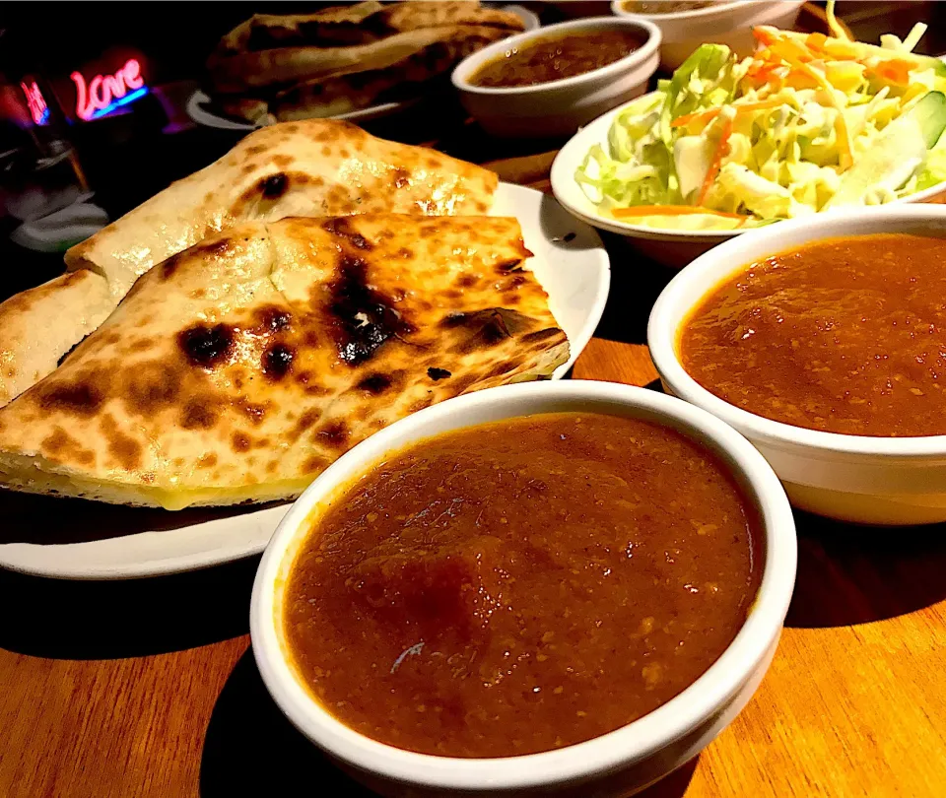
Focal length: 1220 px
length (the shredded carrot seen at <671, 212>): 54 mm
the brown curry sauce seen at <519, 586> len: 125 mm
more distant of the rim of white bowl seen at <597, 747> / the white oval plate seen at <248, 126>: the white oval plate
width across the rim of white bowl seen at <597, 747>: 136 mm
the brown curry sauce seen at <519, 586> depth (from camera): 318 mm
